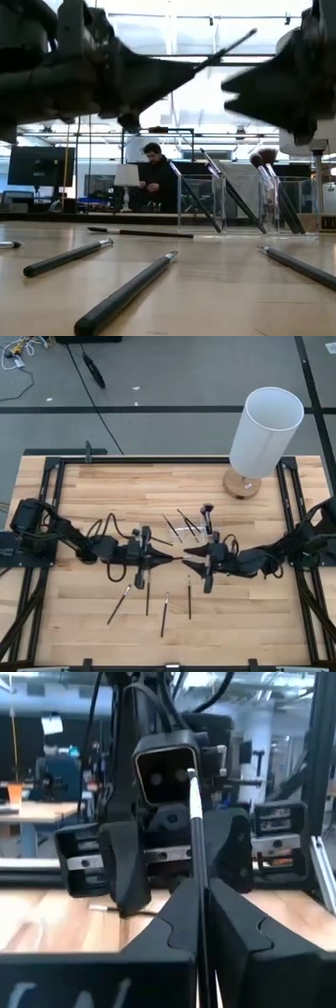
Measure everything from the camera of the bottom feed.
Question: Is the slim brush located at (198, 872) or the point at (124, 887) the nearer one?
Answer: slim brush located at (198, 872)

Question: Would you say the point at (127, 976) sits under 0.02 m away from the camera?
Answer: No

Question: i need the depth for the point at (323, 889)
Give it in m. Round it. Digits only.
Answer: 0.51

Question: Measure how far the slim brush located at (198, 872) and the point at (302, 707) are from each other. Give it in m. Round it. Digits only.
Answer: 4.78

Question: Could you work out the distance between the point at (124, 887) and the point at (231, 892) (m)? Round it. Digits only.
Answer: 0.08

Question: As seen in the photo, which lies farther from the camera: the point at (164, 818) or the point at (289, 912)?
Answer: point at (289, 912)

Question: If I'm looking through this camera, how far away is the point at (302, 707) (m)? Round it. Digits only.
Answer: 4.11

